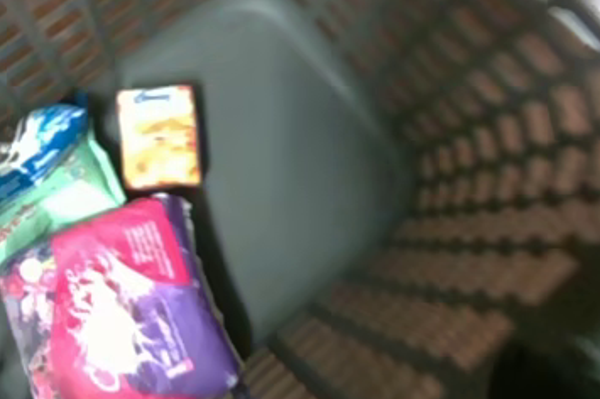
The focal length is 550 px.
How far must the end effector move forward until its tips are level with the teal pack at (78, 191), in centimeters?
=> 25.9
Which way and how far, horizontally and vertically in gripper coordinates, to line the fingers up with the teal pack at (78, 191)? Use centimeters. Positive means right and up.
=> -10.1, -10.2
